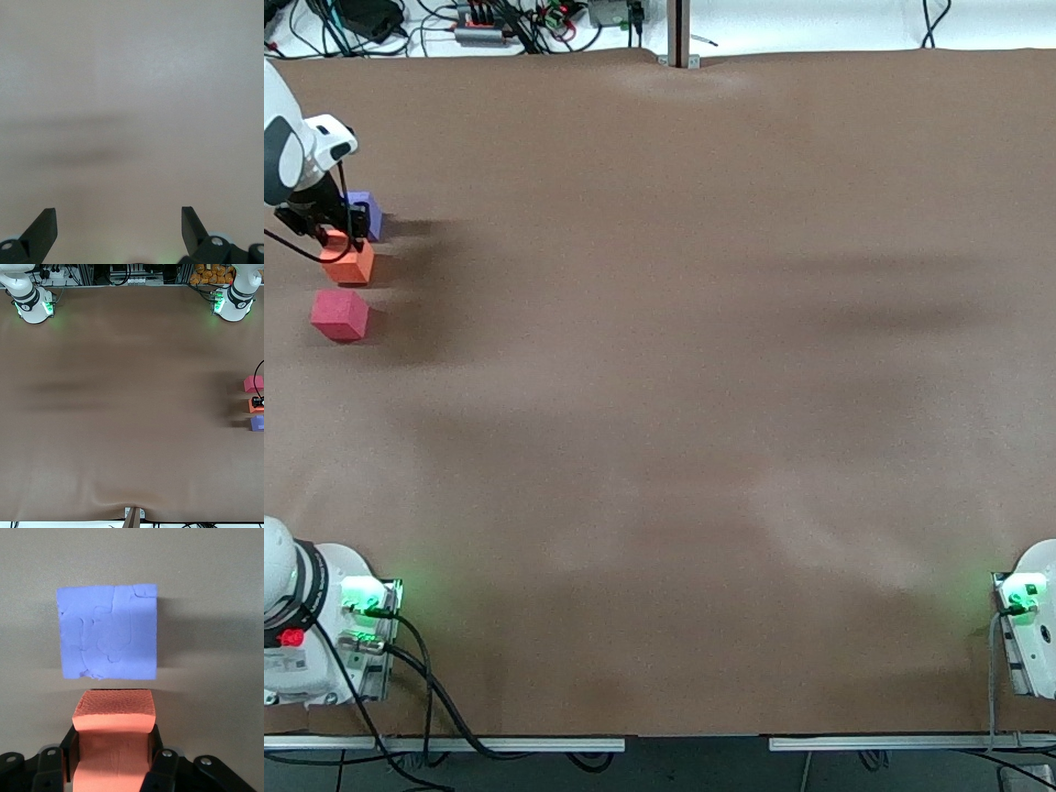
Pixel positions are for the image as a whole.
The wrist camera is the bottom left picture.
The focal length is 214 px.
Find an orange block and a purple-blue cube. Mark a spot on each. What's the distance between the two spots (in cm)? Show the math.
Orange block: pixel (112, 714), depth ~ 14.4 cm
Purple-blue cube: pixel (109, 632), depth ~ 13.3 cm
Offset across the image ~ 5.4 cm
Depth offset = 14.4 - 13.3 = 1.1 cm
Total distance = sqrt(offset across the image**2 + depth offset**2) = sqrt(5.4**2 + 1.1**2) = 5.5 cm
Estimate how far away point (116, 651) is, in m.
0.135
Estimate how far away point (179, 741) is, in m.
0.208
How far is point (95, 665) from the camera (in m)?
0.138
